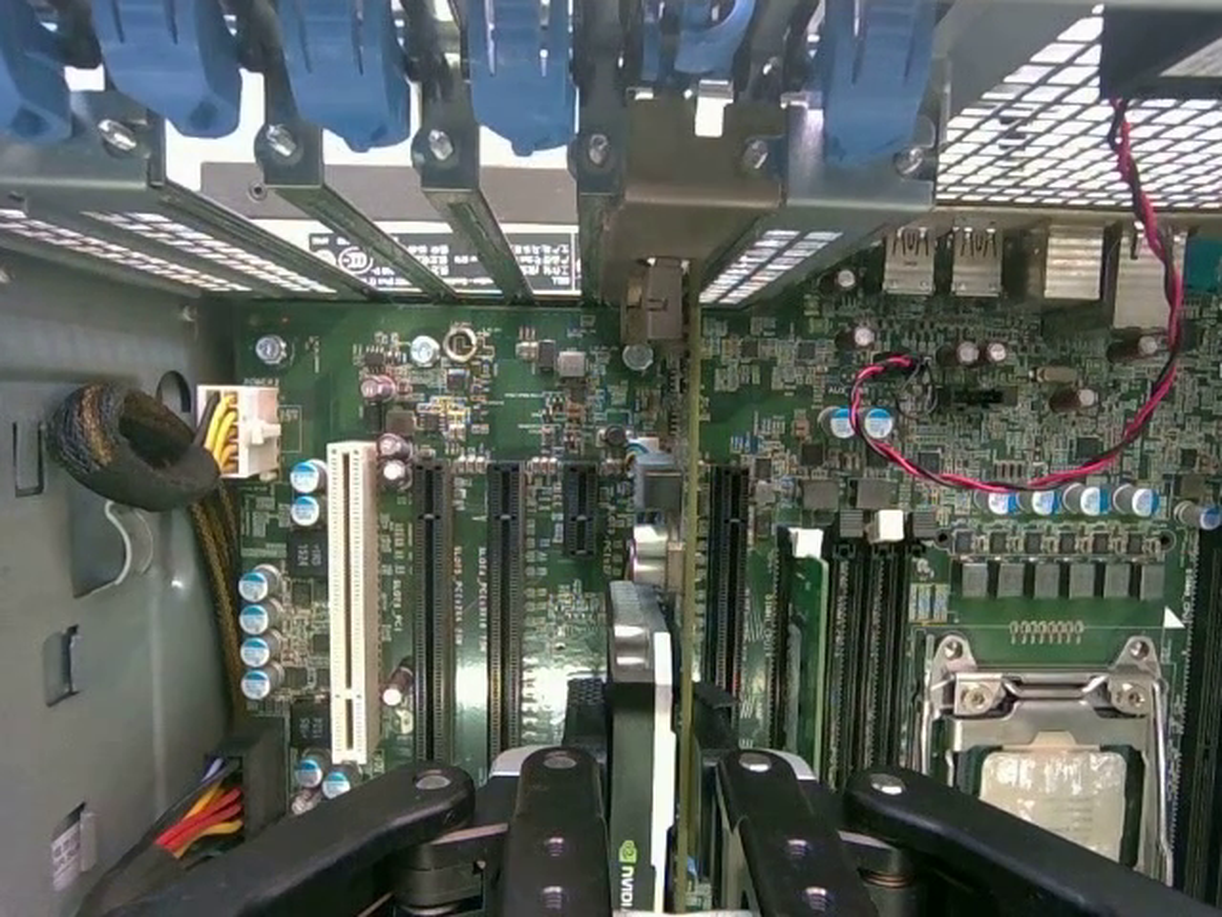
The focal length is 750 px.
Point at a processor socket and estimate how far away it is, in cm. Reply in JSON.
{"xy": [1051, 763], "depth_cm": 21.4}
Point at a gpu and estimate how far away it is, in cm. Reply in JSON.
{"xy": [646, 690], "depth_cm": 12.4}
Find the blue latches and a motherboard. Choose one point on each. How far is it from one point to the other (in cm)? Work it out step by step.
Blue latches: pixel (514, 67), depth ≈ 8.3 cm
Motherboard: pixel (499, 383), depth ≈ 20.7 cm
Gap across the image ≈ 2.9 cm
Depth gap = 20.7 - 8.3 = 12.4 cm
Distance = √(gap across the image² + depth gap²) = √(2.9² + 12.4²) = 12.7 cm
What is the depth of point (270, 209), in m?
0.11
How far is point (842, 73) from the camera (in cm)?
8.5
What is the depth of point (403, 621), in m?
0.21
